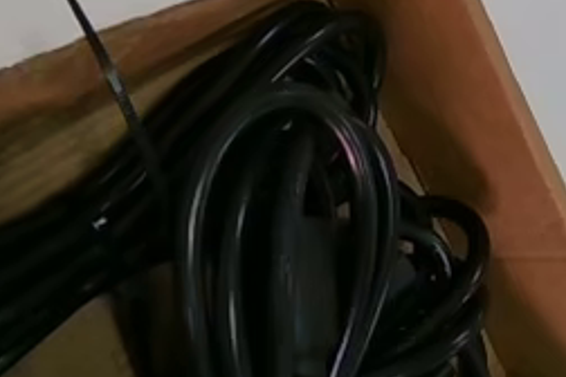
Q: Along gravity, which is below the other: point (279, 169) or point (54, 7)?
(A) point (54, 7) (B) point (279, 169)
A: A
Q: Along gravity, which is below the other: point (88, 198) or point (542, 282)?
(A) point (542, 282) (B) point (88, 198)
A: B
